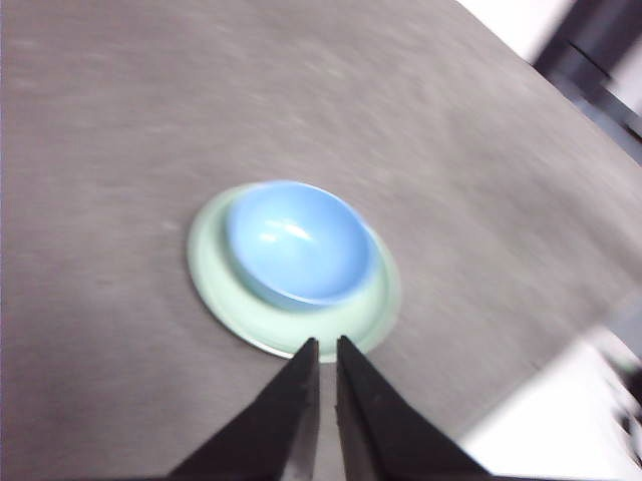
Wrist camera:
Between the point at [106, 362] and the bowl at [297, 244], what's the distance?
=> 20.3 centimeters
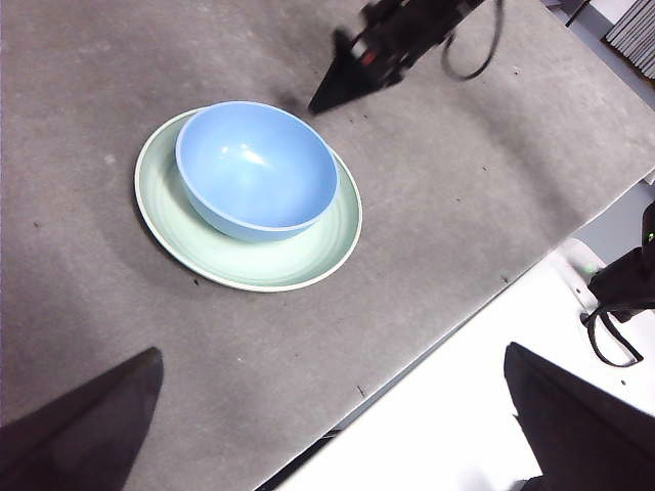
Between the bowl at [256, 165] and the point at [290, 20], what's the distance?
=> 26.6 centimeters
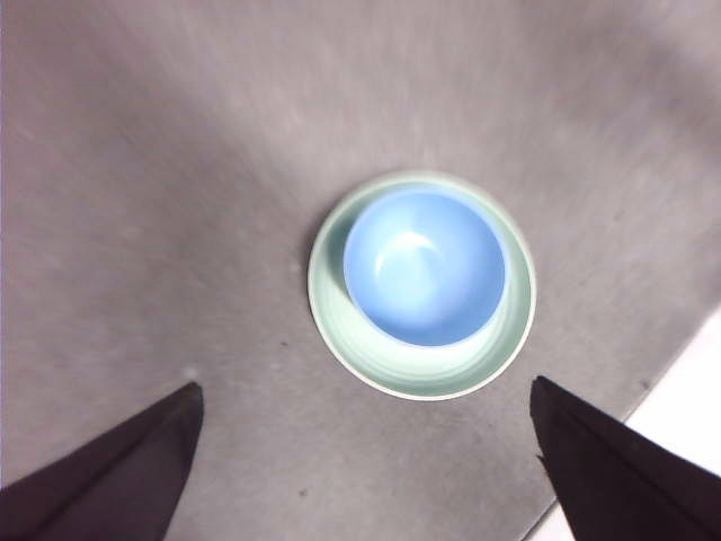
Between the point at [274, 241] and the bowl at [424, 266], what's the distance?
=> 13.8 centimeters
